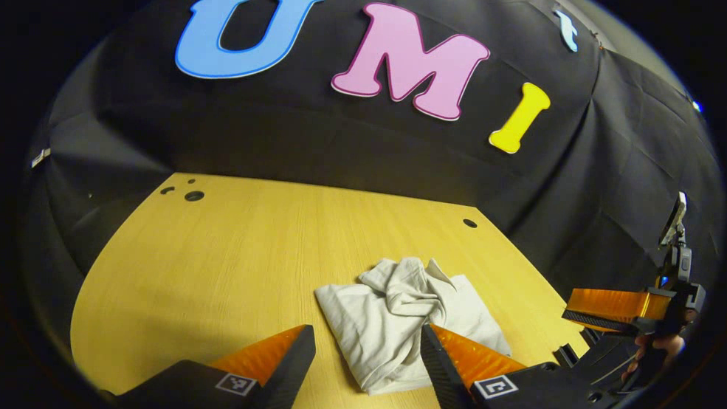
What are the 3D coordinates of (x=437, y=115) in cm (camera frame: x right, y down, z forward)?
(16.9, -23.9, 49.8)

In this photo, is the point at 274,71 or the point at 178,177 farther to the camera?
the point at 178,177

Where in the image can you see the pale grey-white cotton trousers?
(408, 322)

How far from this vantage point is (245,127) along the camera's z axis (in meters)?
0.44

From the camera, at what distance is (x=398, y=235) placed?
56.6 cm

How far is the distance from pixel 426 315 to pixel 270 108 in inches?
20.02

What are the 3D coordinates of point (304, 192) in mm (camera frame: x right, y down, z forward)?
(-158, -38, 617)

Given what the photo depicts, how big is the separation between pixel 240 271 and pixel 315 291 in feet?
0.46

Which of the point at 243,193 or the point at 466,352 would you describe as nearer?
the point at 466,352

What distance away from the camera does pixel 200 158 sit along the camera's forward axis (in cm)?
46.8

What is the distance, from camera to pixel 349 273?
0.41 m

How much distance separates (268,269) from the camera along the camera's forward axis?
37.8 cm

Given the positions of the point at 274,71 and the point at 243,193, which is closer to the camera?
the point at 274,71

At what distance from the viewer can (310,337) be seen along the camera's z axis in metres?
0.12

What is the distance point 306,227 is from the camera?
1.660 ft

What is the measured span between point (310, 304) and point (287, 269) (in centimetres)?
9.3

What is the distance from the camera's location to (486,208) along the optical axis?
0.85 m

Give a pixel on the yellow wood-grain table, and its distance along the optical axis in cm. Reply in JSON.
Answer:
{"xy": [230, 263], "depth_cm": 36.5}

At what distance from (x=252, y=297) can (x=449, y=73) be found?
61.0 centimetres
